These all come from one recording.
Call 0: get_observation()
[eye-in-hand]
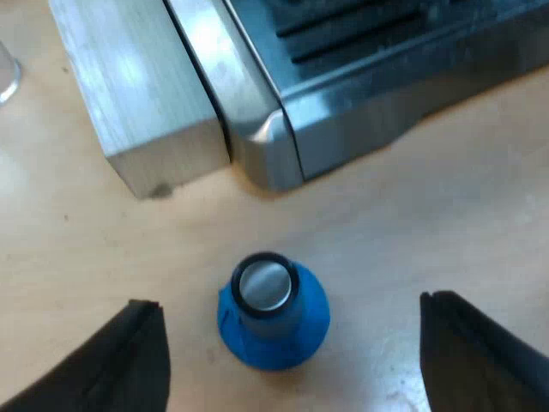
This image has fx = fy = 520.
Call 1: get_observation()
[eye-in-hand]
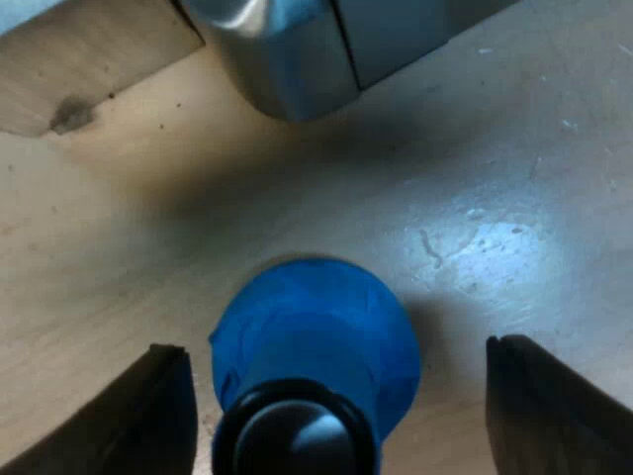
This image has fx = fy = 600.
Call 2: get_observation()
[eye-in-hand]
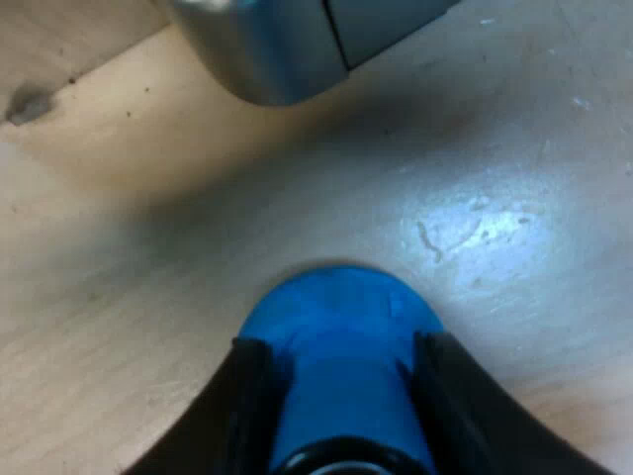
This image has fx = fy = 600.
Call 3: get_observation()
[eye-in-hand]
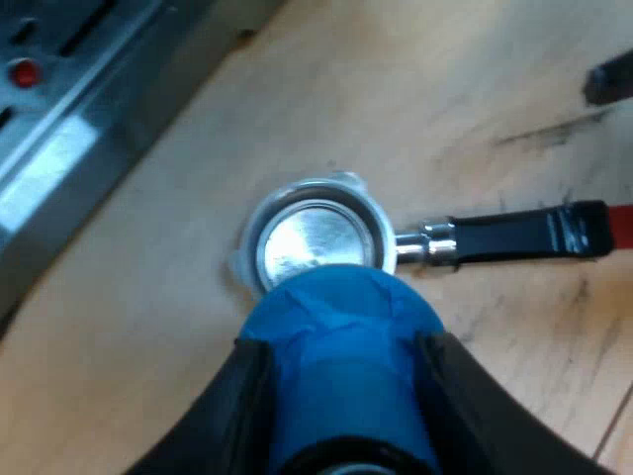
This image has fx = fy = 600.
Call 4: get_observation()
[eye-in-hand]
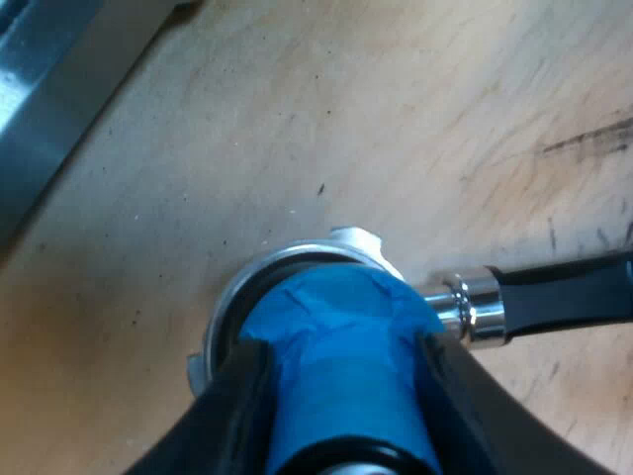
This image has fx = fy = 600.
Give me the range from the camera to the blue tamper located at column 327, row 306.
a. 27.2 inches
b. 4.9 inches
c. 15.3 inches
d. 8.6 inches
b
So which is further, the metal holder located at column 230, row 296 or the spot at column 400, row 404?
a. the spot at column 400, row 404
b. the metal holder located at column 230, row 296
b
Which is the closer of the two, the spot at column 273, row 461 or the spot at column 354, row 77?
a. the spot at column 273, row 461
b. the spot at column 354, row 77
a
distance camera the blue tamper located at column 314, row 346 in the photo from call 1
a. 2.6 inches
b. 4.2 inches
b
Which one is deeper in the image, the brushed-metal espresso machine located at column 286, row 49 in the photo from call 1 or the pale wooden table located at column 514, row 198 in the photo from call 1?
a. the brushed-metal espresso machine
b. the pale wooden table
b
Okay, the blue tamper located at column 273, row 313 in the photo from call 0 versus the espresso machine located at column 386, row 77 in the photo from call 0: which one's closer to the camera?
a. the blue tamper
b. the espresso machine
a
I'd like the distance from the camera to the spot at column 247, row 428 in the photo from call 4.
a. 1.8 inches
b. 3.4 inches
b
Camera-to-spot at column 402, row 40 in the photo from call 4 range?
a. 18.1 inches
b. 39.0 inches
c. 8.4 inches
c
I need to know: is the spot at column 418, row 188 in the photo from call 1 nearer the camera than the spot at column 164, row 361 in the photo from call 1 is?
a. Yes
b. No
b
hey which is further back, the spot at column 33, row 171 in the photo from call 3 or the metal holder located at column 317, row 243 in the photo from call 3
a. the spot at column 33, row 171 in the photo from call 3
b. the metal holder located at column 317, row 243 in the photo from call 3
b
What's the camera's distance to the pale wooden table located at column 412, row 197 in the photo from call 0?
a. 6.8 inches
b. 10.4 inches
b
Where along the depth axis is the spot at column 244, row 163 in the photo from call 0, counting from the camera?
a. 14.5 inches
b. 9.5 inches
b
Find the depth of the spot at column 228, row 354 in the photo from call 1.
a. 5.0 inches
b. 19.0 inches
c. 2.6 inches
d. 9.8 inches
a
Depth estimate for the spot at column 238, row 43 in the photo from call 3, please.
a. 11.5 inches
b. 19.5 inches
a
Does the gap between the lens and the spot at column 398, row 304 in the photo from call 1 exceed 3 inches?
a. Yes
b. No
a
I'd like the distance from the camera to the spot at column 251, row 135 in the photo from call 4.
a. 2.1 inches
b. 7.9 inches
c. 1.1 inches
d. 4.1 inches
b
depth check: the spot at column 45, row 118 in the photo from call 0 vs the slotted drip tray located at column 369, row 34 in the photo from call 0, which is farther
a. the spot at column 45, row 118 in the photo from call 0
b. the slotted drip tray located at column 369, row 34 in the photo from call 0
a
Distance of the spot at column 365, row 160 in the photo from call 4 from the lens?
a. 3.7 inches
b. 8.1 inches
b
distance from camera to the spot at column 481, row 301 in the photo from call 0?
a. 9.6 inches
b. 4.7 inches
a
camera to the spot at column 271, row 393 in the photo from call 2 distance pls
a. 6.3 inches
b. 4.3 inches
b
